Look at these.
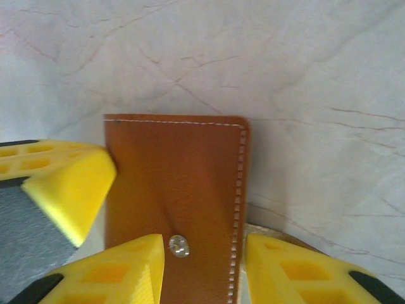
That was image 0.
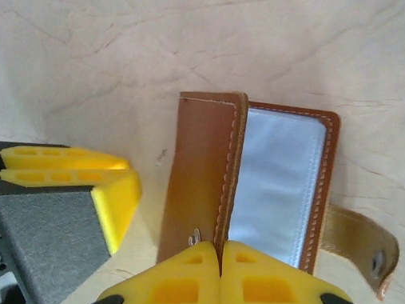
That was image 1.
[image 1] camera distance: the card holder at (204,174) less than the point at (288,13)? Yes
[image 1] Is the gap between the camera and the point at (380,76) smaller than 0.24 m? Yes
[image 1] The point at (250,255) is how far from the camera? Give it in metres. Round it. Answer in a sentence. From the lens, the point at (250,255) is about 0.08 m away.
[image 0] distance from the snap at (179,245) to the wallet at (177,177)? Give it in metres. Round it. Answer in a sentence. The distance of the snap at (179,245) from the wallet at (177,177) is about 0.03 m.
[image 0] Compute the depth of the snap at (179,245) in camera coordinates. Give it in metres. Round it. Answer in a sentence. The depth of the snap at (179,245) is 0.10 m.
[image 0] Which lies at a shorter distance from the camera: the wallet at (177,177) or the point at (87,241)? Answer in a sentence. Of the two, the wallet at (177,177) and the point at (87,241), the one nearest the camera is the wallet at (177,177).
